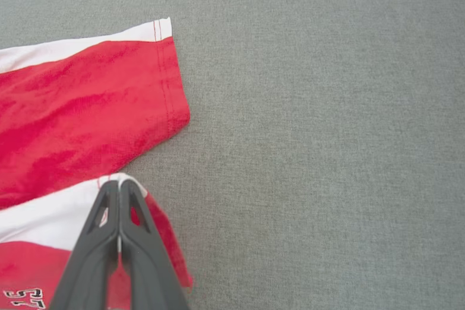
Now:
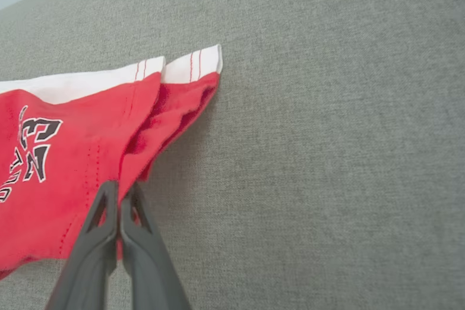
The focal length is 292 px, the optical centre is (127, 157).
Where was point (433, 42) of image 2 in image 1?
[319, 173]
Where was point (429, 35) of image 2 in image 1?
[318, 167]
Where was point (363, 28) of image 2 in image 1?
[280, 149]
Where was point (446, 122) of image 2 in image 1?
[311, 233]
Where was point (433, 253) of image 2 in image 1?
out of view
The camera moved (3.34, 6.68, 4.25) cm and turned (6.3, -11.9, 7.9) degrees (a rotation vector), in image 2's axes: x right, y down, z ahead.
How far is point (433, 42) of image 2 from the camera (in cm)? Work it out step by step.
Same point in image 1: (319, 173)
Lens distortion: too large to triangulate
Estimated depth ≈ 13.3 cm
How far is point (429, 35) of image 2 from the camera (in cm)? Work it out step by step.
Same point in image 1: (318, 167)
Lens distortion: too large to triangulate
Estimated depth ≈ 13.5 cm
